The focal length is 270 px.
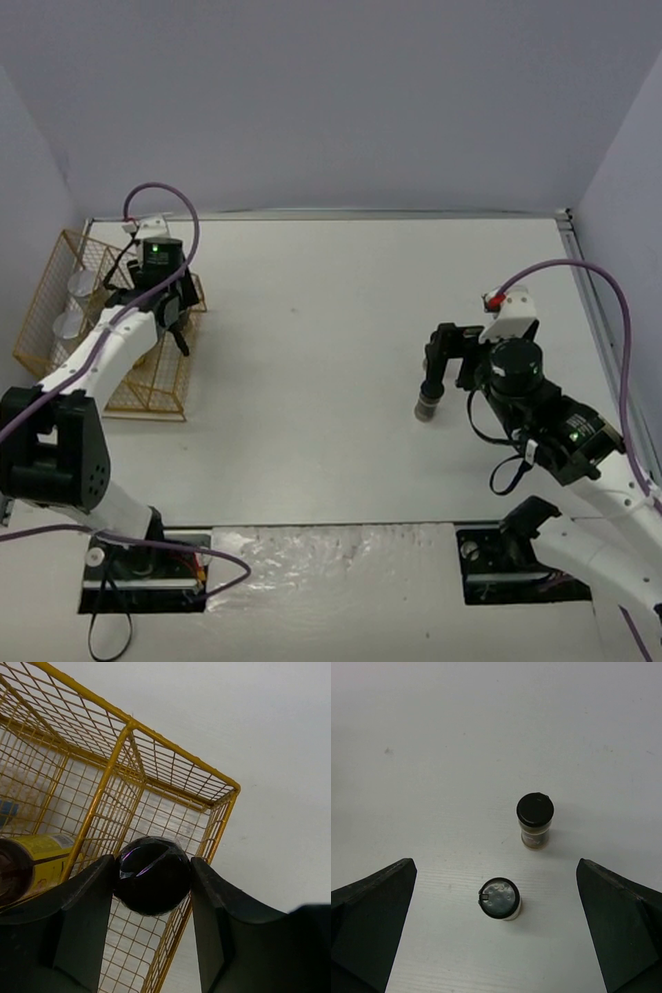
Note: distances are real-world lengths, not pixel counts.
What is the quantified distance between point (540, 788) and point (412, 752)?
0.763ft

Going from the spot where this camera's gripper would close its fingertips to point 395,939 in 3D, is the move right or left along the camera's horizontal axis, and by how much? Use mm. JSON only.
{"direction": "left", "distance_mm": 45}

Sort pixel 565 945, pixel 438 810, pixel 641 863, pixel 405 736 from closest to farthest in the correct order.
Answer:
pixel 565 945 < pixel 641 863 < pixel 438 810 < pixel 405 736

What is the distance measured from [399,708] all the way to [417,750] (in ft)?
0.368

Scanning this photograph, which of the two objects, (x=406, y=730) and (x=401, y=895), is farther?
(x=406, y=730)

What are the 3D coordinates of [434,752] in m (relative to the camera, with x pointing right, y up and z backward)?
(-0.108, 0.131, -0.468)

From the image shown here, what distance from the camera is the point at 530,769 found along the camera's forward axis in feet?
1.416

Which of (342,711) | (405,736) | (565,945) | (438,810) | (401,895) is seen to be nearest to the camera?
(401,895)

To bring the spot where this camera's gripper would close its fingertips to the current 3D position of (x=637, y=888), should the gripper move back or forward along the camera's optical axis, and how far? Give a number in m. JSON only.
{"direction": "back", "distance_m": 0.051}

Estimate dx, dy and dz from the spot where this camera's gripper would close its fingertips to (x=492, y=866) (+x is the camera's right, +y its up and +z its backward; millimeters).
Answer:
(-4, -35, -236)

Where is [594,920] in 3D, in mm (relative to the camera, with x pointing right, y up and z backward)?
(44, -42, -123)

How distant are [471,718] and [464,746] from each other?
0.062m

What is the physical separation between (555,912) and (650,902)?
0.936ft

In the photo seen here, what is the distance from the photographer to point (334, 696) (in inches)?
21.76

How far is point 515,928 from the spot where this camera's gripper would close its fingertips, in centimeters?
23.3

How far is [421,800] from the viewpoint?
0.438m

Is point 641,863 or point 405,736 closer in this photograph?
point 641,863

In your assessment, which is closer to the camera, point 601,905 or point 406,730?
point 601,905

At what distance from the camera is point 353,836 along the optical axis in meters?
0.431

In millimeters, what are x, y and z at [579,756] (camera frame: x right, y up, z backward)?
(131, 113, -429)

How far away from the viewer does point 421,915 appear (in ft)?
1.228

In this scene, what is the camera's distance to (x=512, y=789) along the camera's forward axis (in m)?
0.423

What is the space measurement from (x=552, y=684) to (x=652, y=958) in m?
0.510

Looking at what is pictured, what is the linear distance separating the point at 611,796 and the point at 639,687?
21.9cm

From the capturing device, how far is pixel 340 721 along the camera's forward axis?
526 millimetres

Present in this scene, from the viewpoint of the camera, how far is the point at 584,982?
1.056 feet

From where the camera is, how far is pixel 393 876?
0.121 meters
